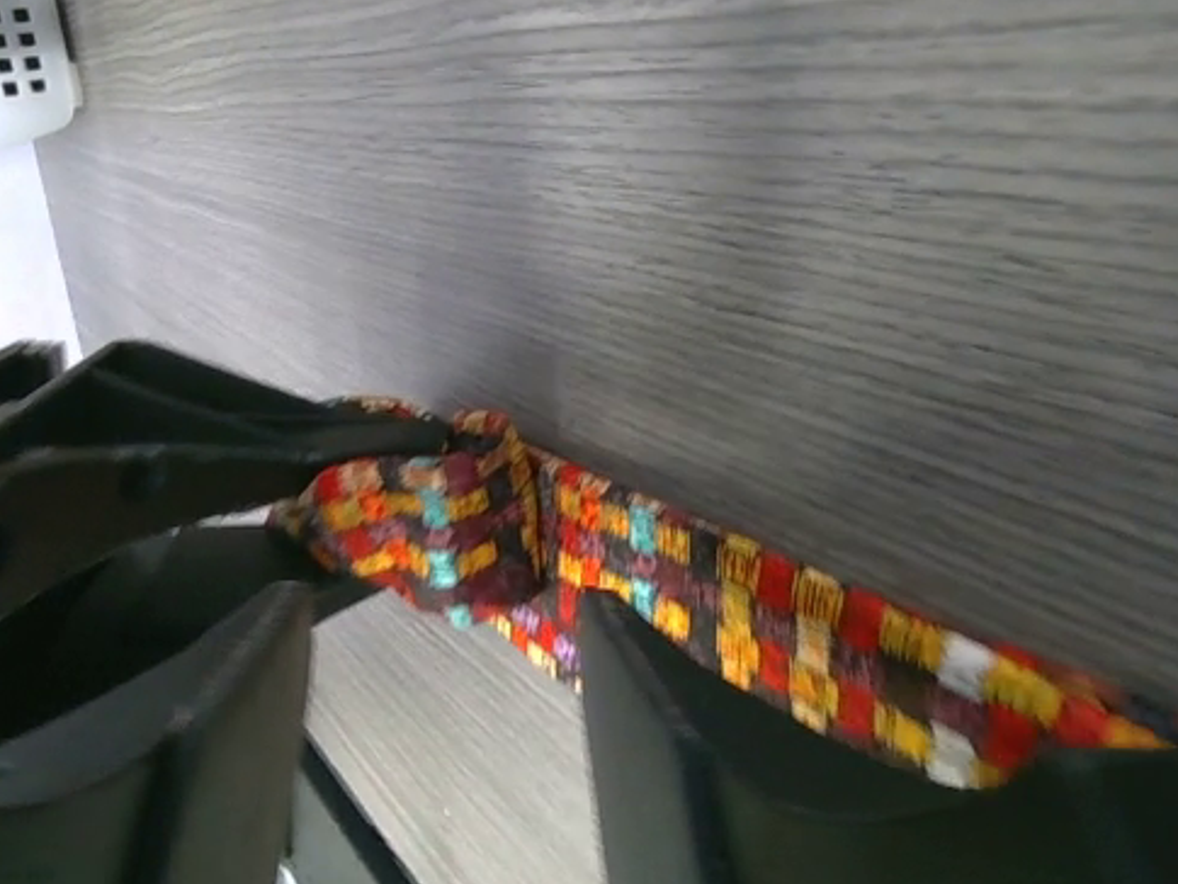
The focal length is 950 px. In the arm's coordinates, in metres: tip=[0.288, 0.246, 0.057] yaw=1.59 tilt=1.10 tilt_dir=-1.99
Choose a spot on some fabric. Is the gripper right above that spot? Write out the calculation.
Fabric: at (489, 533)
Where the gripper would land: (641, 545)
Gap right in the image: about -0.027 m
Gap up in the image: about -0.006 m
Image right, in the arm's axes = (cos(yaw), sin(yaw)) = (cos(1.59), sin(1.59)) = (-0.019, 1.000)
Image up, in the arm's axes = (-sin(yaw), cos(yaw)) = (-1.000, -0.019)
Move = gap right * image right + gap up * image up = -0.027 * (-0.019, 1.000) + (-0.006) * (-1.000, -0.019) = (0.007, -0.027) m
Target = tip + move = (0.288, 0.246) + (0.007, -0.027) = (0.295, 0.219) m
Distance to move = sqrt(0.007^2 + (-0.027)^2) = 0.028 m
Lined up (within 0.02 m)? 0.028 >= 0.02, so no
